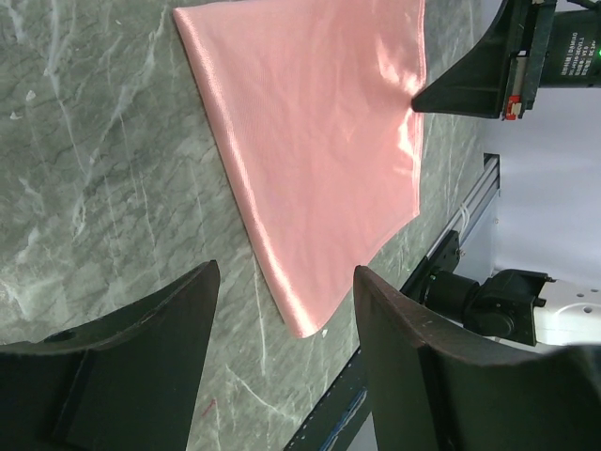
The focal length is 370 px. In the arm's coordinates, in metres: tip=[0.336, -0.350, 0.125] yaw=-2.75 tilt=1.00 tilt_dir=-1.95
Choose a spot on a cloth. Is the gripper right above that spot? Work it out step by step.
Cloth: at (307, 84)
Where the gripper would land: (159, 227)
Gap right in the image ≈ 0.123 m
Gap up in the image ≈ 0.094 m
Image right, in the arm's axes = (cos(yaw), sin(yaw)) = (cos(-2.75), sin(-2.75)) = (-0.924, -0.382)
Image up, in the arm's axes = (-sin(yaw), cos(yaw)) = (0.382, -0.924)
Move = gap right * image right + gap up * image up = 0.123 * (-0.924, -0.382) + 0.094 * (0.382, -0.924) = (-0.078, -0.134) m
New position = tip + move = (0.336, -0.350) + (-0.078, -0.134) = (0.258, -0.484) m
Distance to move = sqrt((-0.078)^2 + (-0.134)^2) = 0.155 m
Lined up (within 0.02 m)? 0.155 >= 0.02, so no
